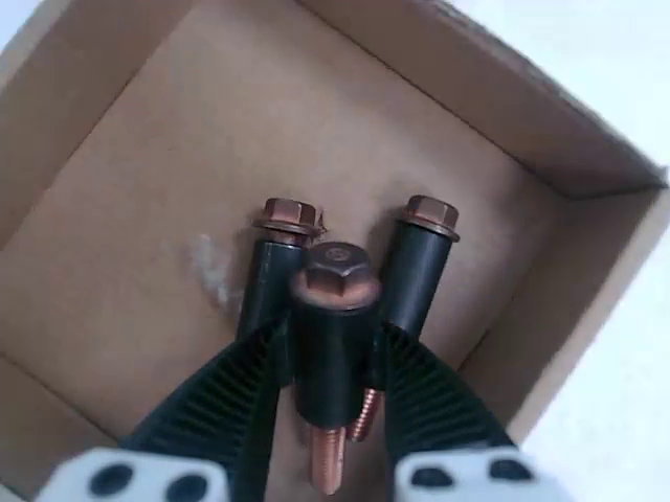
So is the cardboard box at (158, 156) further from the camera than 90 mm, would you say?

yes

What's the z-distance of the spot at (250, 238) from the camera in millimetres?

173 mm

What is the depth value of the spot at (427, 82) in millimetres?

168 mm

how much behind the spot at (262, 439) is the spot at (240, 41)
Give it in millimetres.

71 mm

